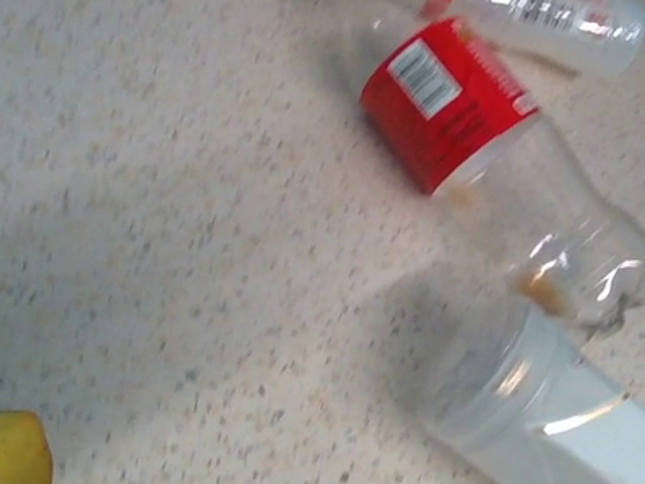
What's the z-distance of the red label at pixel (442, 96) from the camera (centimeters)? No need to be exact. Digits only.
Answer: 30
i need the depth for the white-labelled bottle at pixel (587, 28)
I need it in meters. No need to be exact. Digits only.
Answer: 0.40
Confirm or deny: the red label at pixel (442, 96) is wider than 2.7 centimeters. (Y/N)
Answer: Y.
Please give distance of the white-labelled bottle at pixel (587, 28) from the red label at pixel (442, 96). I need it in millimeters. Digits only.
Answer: 165
